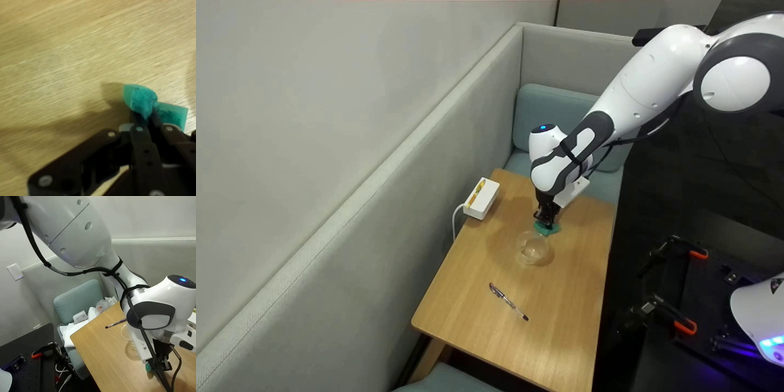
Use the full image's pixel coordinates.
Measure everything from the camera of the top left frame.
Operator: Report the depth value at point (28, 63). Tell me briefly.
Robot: 6.9 inches.
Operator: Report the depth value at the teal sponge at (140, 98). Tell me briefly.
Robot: 5.9 inches.
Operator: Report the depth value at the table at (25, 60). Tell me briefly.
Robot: 6.9 inches.
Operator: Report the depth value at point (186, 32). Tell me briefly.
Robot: 7.0 inches.
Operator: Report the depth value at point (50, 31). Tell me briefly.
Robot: 6.9 inches.
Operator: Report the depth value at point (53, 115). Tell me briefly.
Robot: 6.9 inches.
